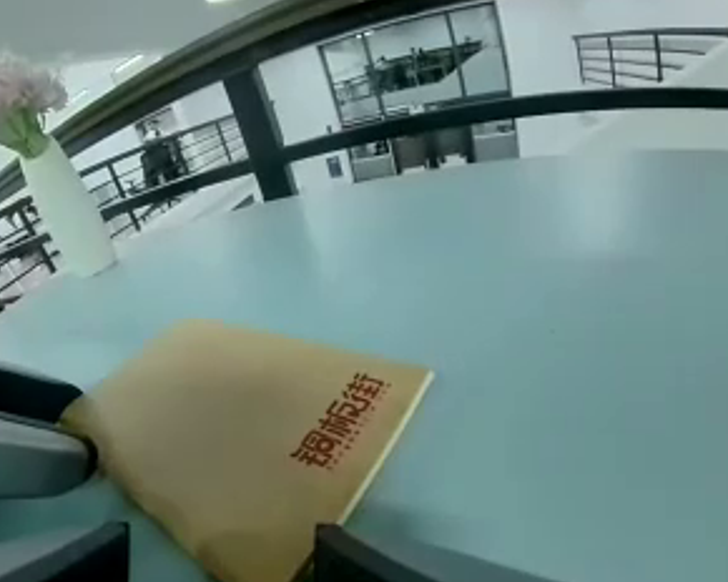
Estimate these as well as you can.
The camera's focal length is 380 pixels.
Query: What margin of depth does the point at [523, 196] have over the point at [553, 269]? Roughly is fine. Tell me briefly.
Result: Roughly 4 inches farther from the camera.
Query: Is the point at [435, 447] more in the foreground than the point at [46, 329]? (Y/N)
Result: Y
Query: Checking: how far is the point at [46, 329] from the point at [523, 196]? Roughly is fine. Tell me briefly.
Result: The distance is about 19 inches.
Query: Work out how far the point at [365, 189] is from the camera's viewpoint. Roughly is fine. Tell me briefly.
Result: Close to 19 inches.
Query: What's the camera depth reading for the point at [563, 382]? Roughly is fine. Tell me briefly.
Result: Approximately 6 inches.
